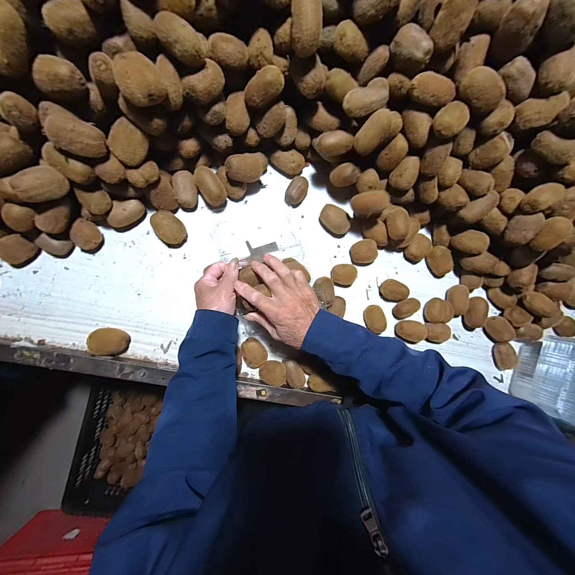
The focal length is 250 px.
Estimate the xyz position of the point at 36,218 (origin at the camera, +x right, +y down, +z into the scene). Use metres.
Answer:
(-0.414, -0.114, 0.407)

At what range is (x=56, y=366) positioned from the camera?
1.414ft

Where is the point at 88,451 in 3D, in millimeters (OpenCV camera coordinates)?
(-808, 668, 1000)

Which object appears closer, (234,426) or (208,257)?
(234,426)

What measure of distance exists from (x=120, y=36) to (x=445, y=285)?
0.736m

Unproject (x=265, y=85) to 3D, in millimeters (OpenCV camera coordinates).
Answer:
(-35, -323, 393)

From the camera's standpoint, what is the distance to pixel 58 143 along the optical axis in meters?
0.355

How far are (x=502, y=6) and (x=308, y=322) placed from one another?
20.75 inches

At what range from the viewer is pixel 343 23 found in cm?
37.4

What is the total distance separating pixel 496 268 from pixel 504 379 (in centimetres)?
28.1

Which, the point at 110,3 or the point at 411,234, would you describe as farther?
the point at 411,234

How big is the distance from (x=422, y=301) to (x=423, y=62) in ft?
1.465

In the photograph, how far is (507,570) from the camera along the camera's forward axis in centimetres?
14.9

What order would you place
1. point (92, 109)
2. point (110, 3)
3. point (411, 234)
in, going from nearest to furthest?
point (110, 3)
point (92, 109)
point (411, 234)

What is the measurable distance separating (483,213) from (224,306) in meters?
0.518

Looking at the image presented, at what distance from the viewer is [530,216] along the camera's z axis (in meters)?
0.456

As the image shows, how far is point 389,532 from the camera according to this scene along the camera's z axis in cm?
18.3

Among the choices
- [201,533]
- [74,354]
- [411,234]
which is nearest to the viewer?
[201,533]

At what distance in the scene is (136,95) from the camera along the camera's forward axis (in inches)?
13.09

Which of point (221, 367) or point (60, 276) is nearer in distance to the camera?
point (221, 367)

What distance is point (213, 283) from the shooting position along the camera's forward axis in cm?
40.0

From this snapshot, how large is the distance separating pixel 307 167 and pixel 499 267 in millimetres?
473

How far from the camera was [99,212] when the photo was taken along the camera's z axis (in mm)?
435
